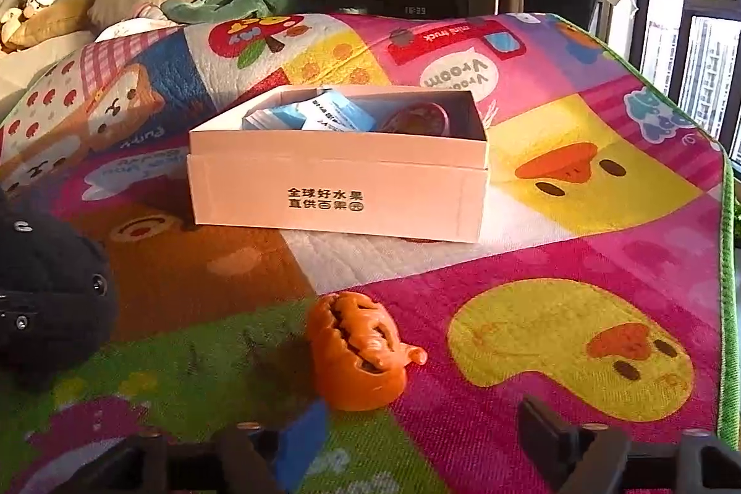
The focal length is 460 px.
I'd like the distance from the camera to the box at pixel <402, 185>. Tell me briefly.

Looks like 28.0 cm.

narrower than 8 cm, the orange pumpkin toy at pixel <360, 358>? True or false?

true

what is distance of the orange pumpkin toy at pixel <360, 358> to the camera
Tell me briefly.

About 17.1 cm.

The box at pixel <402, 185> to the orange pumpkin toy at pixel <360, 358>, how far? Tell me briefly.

My estimate is 14.2 cm.

